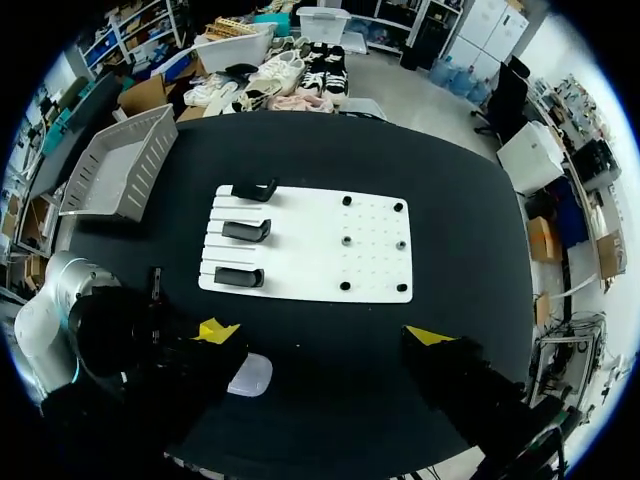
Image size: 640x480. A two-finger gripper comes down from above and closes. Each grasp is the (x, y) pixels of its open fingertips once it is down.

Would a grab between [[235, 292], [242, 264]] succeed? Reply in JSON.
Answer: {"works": true}

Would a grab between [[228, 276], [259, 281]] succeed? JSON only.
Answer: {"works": false, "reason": "too_narrow"}

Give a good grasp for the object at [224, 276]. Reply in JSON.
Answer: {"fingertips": [[242, 295], [244, 262]]}

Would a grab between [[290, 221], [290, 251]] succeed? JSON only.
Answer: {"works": false, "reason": "misses"}

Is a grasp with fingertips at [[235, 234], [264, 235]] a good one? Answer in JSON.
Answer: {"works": false, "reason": "too_narrow"}

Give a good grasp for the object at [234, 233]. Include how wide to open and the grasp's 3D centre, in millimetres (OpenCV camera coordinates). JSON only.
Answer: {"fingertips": [[247, 250], [251, 220]], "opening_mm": 41, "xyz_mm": [-100, -21, 268]}

